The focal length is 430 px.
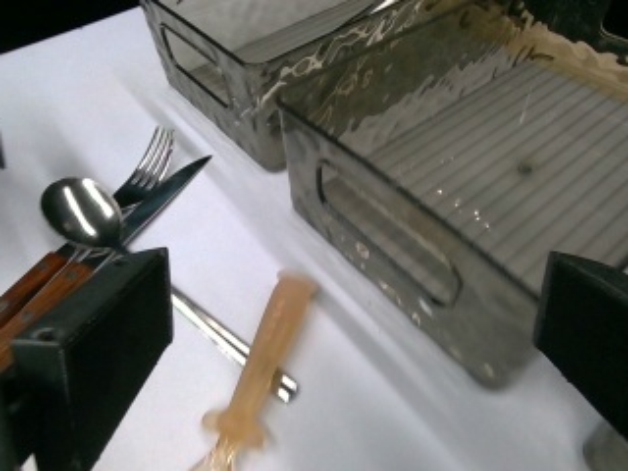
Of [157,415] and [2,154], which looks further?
[2,154]

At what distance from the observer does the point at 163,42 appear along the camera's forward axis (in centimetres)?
29.6

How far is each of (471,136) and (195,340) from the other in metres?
0.217

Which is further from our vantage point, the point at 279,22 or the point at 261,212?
the point at 279,22

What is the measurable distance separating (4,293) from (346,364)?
17.9 cm

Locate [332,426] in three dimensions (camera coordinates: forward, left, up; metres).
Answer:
(0.179, -0.008, -0.080)

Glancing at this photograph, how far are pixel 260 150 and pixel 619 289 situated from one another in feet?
0.723

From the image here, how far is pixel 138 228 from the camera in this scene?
250 mm

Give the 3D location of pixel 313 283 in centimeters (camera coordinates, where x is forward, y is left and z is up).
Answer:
(20.9, 0.1, -2.3)

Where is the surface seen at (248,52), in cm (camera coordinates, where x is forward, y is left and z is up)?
(36.9, 5.7, 15.9)

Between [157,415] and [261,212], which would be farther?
[261,212]

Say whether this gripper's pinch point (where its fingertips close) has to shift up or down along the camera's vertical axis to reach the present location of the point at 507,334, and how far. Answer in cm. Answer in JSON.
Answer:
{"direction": "down", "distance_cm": 2.8}

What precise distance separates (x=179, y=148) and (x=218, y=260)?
4.15 inches

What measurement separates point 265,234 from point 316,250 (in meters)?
0.032

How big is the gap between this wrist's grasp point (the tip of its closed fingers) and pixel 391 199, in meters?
0.058

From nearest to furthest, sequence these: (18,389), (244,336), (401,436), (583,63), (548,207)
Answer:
(18,389), (401,436), (244,336), (548,207), (583,63)

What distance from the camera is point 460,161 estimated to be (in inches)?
10.72

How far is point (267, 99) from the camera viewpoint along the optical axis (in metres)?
0.232

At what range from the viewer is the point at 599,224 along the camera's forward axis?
236 millimetres

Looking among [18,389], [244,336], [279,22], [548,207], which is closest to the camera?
[18,389]

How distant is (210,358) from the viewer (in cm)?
20.1

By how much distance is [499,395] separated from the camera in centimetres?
18.2

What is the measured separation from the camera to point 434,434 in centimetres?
17.4

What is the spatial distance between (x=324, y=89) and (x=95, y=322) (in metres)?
0.185

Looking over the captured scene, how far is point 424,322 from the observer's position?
0.194m

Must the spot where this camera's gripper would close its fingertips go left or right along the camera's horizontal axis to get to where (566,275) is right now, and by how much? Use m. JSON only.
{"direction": "right", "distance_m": 0.043}

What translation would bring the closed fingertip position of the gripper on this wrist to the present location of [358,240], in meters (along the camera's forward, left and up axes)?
(0.093, -0.013, 0.004)
